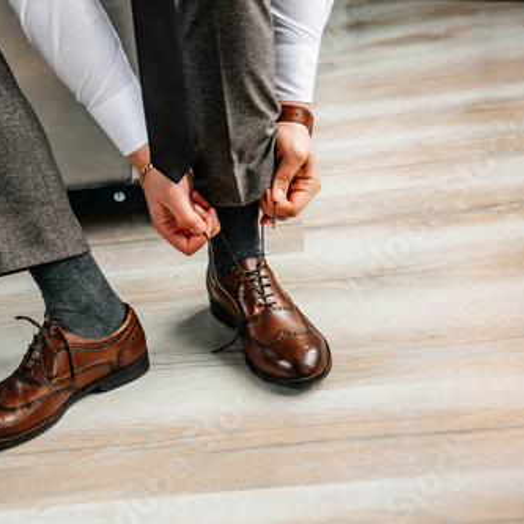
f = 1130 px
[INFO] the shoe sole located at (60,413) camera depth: 1455 millimetres
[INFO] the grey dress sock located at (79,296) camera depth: 1458 millimetres
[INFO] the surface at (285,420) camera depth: 1393 millimetres
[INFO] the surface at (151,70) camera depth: 1378 millimetres
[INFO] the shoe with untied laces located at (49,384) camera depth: 1442 millimetres
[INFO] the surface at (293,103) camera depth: 1489 millimetres
